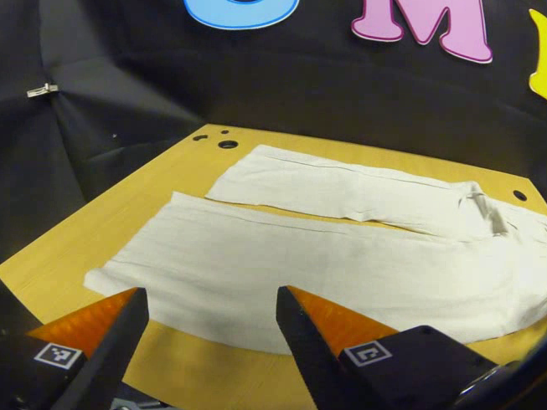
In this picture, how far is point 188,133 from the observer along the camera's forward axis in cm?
82.2

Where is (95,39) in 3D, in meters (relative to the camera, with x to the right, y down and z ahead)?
(-0.490, -0.544, 0.506)

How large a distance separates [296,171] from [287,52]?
32.0 cm

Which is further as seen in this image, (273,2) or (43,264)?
(273,2)

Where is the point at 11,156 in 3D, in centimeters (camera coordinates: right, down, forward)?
(-72.5, -13.0, 47.1)

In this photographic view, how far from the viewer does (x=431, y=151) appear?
0.668m

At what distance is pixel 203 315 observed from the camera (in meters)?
0.287

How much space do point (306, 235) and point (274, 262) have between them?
7.9cm

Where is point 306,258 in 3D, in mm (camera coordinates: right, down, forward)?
(49, 87, 382)

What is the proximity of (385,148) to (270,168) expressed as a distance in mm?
366

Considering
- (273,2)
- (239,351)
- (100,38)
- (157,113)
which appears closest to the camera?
(239,351)

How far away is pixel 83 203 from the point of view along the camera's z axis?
0.762m

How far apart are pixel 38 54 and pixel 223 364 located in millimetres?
872

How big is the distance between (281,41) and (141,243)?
0.561m

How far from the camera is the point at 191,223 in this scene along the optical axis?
0.425 meters

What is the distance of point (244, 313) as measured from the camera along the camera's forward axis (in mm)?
298

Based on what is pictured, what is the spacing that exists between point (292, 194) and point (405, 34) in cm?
47.3

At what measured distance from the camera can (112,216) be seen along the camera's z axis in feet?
1.376

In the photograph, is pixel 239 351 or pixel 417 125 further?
pixel 417 125

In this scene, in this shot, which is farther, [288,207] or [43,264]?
[288,207]

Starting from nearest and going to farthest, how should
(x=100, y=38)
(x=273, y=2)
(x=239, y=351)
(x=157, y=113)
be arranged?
1. (x=239, y=351)
2. (x=273, y=2)
3. (x=100, y=38)
4. (x=157, y=113)

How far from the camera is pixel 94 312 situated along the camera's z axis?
10.3cm

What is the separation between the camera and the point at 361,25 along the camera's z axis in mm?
430
